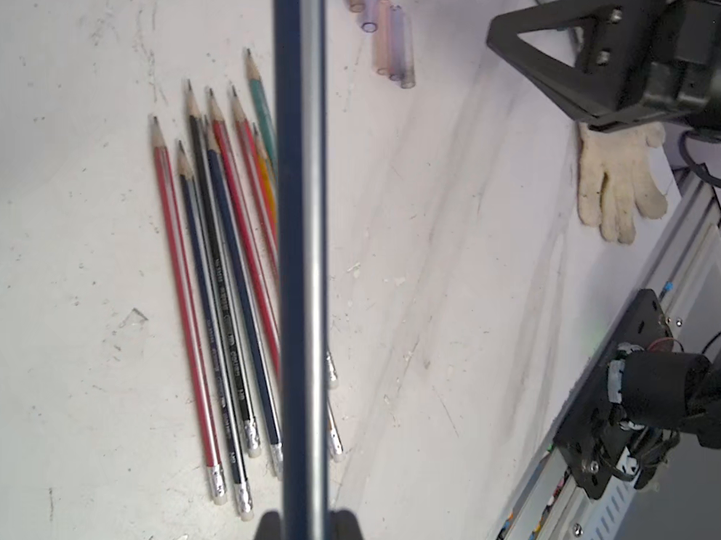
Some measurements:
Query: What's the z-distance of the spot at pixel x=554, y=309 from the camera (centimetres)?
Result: 43.6 centimetres
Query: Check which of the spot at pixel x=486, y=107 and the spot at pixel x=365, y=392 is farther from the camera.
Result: the spot at pixel x=486, y=107
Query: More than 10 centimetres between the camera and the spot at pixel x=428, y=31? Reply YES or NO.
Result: YES
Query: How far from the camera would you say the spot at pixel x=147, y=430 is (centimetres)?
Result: 22.8 centimetres
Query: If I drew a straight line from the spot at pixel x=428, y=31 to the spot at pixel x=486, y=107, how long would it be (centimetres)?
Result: 7.5 centimetres
